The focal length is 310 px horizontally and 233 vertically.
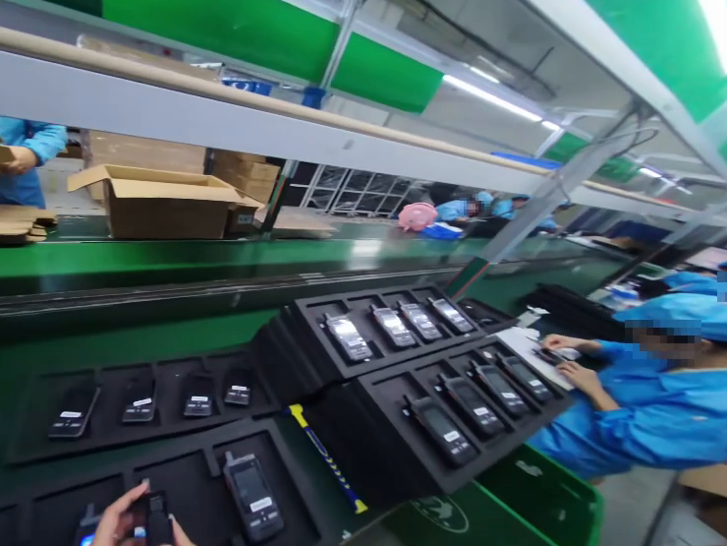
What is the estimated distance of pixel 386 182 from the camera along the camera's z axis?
5273 mm

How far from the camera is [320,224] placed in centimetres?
182.2

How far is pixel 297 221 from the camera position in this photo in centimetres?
174.0

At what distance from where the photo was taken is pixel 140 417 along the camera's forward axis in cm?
46.8

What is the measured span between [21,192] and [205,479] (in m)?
1.569

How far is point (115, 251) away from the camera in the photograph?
3.537 ft

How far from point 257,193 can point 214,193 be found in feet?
8.885

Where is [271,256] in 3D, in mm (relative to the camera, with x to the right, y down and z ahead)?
(-509, -133, 1750)

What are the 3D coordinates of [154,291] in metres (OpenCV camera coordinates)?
(-0.657, 0.075, 0.859)

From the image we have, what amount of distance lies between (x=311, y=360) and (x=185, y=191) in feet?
3.110

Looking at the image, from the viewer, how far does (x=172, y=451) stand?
394 mm

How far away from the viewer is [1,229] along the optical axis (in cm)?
75.4

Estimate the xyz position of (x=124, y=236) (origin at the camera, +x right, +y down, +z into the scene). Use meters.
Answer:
(-0.965, -0.214, 1.070)

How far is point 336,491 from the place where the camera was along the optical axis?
57.2cm

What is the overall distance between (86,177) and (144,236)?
14.56 inches

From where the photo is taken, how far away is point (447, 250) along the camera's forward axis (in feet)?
10.849
